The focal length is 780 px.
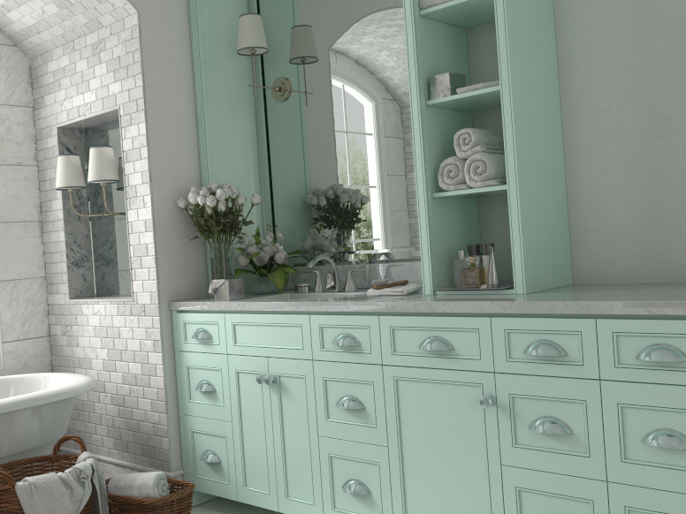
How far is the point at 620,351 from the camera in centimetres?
270

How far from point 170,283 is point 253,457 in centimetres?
107

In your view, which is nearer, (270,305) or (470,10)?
(470,10)

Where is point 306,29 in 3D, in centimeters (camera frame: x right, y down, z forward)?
(-21, -131, 449)

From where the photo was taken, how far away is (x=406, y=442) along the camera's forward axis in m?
3.31

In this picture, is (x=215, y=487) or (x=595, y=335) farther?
(x=215, y=487)

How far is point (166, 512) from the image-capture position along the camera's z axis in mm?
3703

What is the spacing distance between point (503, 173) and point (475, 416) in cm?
105

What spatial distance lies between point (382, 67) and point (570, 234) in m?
1.35

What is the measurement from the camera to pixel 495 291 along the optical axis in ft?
10.9

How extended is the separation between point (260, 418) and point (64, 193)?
80.3 inches

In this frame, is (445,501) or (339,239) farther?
(339,239)

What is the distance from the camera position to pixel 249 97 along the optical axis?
475cm

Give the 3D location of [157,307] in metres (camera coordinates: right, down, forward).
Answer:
(-1.02, 0.28, 4.25)

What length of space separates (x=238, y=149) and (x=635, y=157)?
2280mm

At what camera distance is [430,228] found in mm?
3515

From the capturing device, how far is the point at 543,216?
3.37 m

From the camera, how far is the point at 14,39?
4865 mm

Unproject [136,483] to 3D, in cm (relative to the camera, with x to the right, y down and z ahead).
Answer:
(-99, 109, 374)

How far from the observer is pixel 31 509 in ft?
10.5

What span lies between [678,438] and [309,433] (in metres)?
1.65

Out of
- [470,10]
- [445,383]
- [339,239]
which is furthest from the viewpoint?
[339,239]

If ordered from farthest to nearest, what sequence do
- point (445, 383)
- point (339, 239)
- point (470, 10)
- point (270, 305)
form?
point (339, 239) → point (270, 305) → point (470, 10) → point (445, 383)
